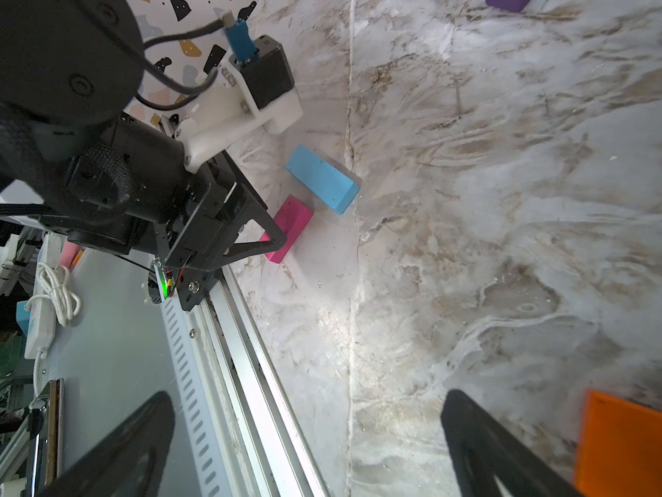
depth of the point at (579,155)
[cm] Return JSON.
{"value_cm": 17.8}
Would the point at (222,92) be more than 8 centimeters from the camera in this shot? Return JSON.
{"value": true}
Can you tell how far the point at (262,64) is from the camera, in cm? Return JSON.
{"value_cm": 16.3}
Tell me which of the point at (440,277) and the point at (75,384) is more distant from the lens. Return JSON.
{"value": "point at (75,384)"}
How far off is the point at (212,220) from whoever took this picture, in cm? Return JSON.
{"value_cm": 17.5}
